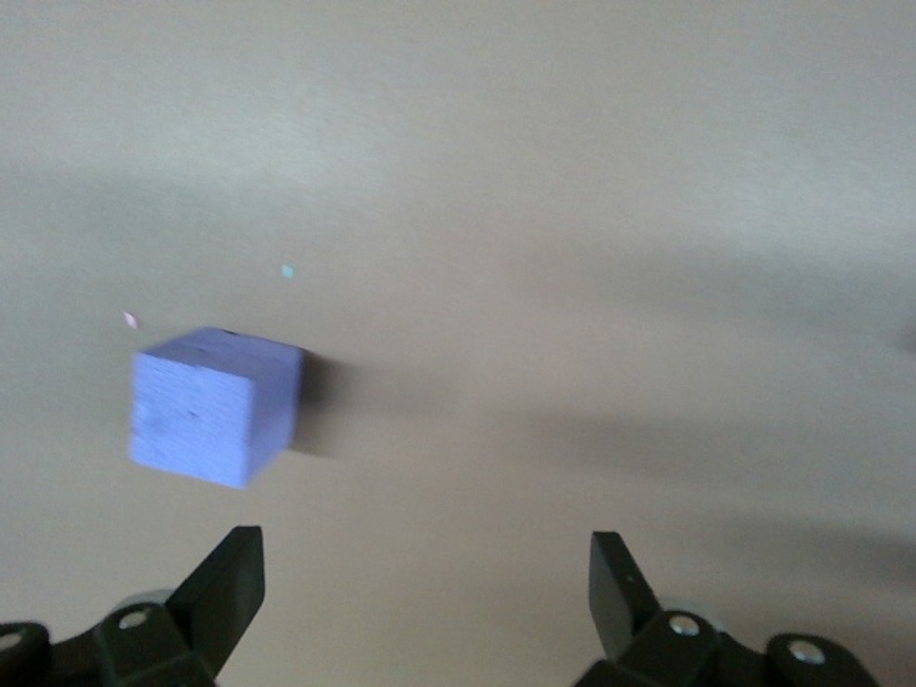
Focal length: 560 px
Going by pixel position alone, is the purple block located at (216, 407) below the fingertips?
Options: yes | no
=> no
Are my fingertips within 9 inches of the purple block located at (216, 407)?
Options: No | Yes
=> Yes
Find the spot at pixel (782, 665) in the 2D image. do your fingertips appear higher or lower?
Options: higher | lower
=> higher
